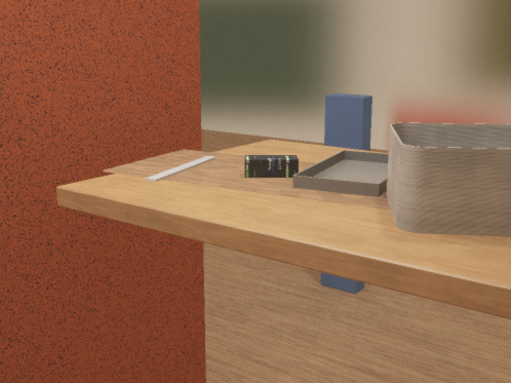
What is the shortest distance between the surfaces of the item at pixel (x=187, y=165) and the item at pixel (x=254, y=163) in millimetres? 94 millimeters
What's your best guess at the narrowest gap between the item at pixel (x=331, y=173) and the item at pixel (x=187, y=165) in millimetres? 195 millimeters
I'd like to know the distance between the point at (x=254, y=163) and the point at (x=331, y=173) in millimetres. 122 millimeters
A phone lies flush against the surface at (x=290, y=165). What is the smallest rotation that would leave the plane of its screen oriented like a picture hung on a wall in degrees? 0°
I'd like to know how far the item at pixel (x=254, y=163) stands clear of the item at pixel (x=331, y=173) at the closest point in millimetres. 17 millimeters
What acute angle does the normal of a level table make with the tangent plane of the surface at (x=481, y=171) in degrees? 0°
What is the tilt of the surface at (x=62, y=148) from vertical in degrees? 0°
